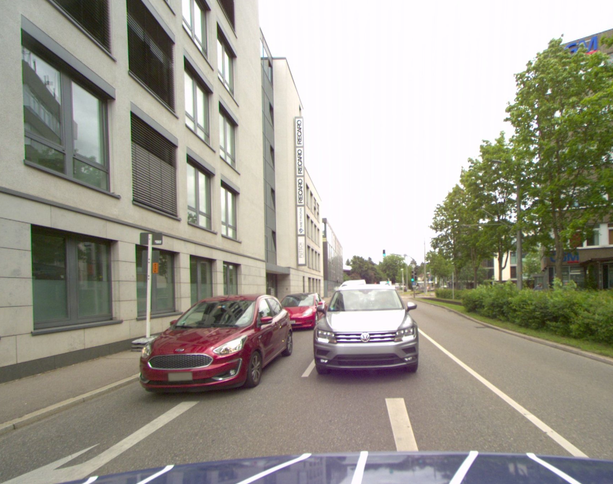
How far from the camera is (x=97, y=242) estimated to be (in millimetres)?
8551

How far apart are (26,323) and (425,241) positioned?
58764 mm

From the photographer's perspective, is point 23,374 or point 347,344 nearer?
point 347,344

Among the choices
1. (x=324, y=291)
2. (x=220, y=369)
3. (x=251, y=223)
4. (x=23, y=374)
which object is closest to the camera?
(x=220, y=369)

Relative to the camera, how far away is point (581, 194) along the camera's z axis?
16.5 metres

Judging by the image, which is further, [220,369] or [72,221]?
[72,221]

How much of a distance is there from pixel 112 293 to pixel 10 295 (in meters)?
2.35

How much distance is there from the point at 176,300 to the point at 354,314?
22.2 ft

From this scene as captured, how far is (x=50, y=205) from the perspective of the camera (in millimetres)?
7563

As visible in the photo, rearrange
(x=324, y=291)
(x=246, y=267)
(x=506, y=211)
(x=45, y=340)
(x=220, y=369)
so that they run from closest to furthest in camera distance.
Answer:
(x=220, y=369) → (x=45, y=340) → (x=246, y=267) → (x=506, y=211) → (x=324, y=291)

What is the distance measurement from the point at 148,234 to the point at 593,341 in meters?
12.2

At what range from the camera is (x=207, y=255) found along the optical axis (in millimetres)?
13590

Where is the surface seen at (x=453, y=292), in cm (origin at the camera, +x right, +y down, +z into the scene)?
(1784, 596, 3616)

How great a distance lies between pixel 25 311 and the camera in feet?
22.1

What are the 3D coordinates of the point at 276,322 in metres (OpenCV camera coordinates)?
(-0.58, 1.76, 7.06)

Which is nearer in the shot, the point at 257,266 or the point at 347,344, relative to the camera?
the point at 347,344

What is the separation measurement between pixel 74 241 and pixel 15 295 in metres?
1.80

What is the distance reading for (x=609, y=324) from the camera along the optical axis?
5791 mm

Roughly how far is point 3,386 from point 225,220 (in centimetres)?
1055

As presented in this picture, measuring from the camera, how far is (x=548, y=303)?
7.89m

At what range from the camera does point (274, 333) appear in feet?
21.5

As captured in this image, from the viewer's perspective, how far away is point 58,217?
771 centimetres

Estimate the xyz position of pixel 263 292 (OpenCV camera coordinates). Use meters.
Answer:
(-2.36, 3.09, 19.95)
